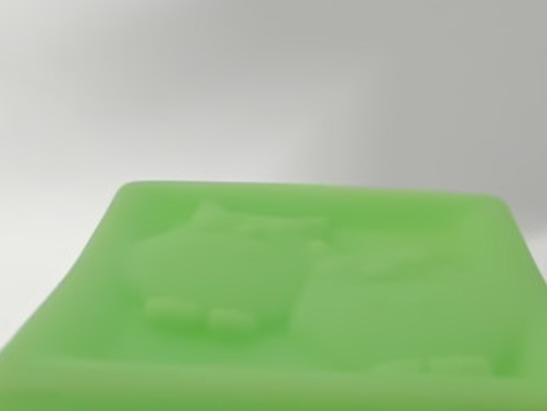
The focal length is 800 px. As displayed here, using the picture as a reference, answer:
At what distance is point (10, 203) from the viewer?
196 millimetres

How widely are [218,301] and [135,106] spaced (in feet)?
0.369

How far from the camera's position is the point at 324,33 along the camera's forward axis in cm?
17.8

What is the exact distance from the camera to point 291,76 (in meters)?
0.182

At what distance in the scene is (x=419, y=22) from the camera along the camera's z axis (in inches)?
6.94

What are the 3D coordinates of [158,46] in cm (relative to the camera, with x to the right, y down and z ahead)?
(-2.6, -3.6, 18.2)

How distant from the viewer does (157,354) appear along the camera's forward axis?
0.075 meters

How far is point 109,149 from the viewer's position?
19.0cm

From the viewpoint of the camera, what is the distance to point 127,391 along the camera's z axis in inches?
2.73

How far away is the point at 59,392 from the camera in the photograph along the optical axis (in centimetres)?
7.0

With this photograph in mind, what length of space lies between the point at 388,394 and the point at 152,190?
0.148 feet

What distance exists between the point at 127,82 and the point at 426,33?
0.069 m

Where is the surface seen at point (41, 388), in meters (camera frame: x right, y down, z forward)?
(-0.020, 0.015, 0.070)

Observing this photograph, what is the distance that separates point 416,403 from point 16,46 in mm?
145

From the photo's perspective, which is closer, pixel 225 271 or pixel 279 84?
pixel 225 271

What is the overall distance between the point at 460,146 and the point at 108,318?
124 mm

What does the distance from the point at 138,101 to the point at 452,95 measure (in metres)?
0.072

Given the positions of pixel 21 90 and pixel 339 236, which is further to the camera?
pixel 21 90

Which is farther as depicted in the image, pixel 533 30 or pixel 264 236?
pixel 533 30

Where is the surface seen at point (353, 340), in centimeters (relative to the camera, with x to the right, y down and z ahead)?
(0.8, 1.3, 7.7)

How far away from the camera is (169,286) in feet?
0.273
